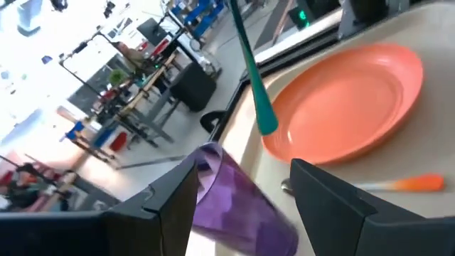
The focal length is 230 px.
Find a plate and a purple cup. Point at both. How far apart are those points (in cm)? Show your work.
Plate: at (343, 104), depth ≈ 37.5 cm
Purple cup: at (237, 219), depth ≈ 22.1 cm
Gap in the image plane ≈ 22.0 cm
Depth gap = 37.5 − 22.1 = 15.4 cm
Total distance = √(gap in the image plane² + depth gap²) = √(22.0² + 15.4²) = 26.9 cm
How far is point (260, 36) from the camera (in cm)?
373.6
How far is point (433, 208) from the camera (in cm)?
21.4
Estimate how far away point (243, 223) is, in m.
0.226
